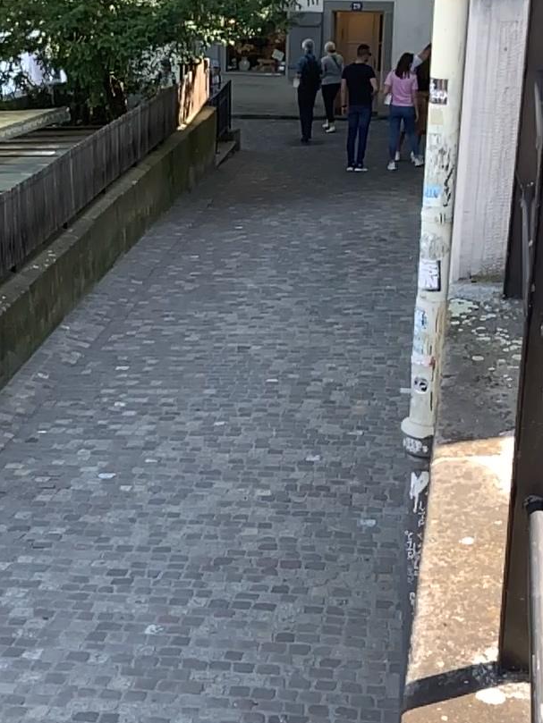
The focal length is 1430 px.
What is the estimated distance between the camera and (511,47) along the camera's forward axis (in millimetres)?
3879

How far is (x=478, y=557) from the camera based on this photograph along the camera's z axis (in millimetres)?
2704

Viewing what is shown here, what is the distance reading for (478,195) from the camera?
3982 mm

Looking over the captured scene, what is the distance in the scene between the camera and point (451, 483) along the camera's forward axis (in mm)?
2943
